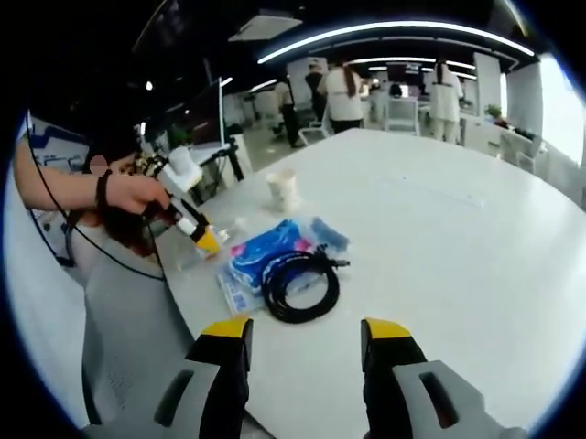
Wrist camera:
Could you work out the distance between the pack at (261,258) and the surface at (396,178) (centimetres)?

Roughly 41.5 cm

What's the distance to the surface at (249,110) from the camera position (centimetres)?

Roughly 410.1 cm

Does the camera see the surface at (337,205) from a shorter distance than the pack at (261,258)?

No

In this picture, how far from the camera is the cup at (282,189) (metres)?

Roughly 0.406 m

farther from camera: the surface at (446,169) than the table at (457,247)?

Yes

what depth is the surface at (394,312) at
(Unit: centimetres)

Roughly 21.4 cm

